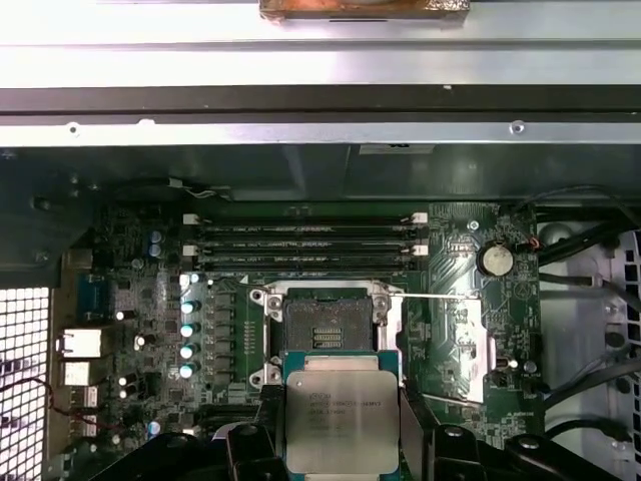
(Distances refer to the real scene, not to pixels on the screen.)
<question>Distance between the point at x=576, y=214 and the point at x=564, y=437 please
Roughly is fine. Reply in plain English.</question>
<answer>16 cm or so.</answer>
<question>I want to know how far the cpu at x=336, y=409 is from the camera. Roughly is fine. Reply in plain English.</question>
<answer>Roughly 15 cm.</answer>
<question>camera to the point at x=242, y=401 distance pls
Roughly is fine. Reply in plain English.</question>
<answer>It's roughly 26 cm from the lens.</answer>
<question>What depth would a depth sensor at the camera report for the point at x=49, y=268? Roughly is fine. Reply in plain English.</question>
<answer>Maybe 23 cm.</answer>
